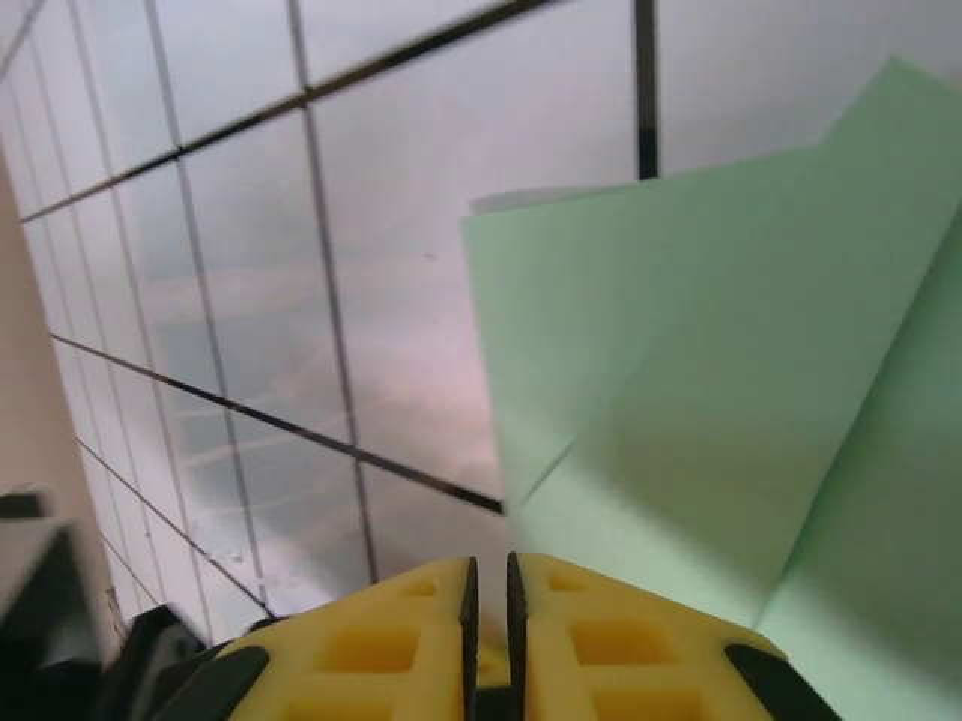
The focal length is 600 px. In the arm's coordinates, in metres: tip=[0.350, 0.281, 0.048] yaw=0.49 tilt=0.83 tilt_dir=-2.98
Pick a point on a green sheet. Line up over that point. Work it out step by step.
Green sheet: at (689, 329)
Where the gripper would land: (609, 518)
Gap right in the picture ≈ 0.016 m
Gap up in the picture ≈ 0.038 m
Picture right, in the arm's axes = (cos(yaw), sin(yaw)) = (cos(0.49), sin(0.49)) = (0.882, 0.471)
Picture up, in the arm's axes = (-sin(yaw), cos(yaw)) = (-0.471, 0.882)
Move = gap right · picture right + gap up · picture up = 0.016 · (0.882, 0.471) + 0.038 · (-0.471, 0.882) = (-0.004, 0.041) m
Goal = tip + move = (0.350, 0.281) + (-0.004, 0.041) = (0.346, 0.322) m
Distance to move = √((-0.004)² + 0.041²) = 0.041 m
Lined up before the move (within 0.02 m)? 0.041 ≥ 0.02, so no
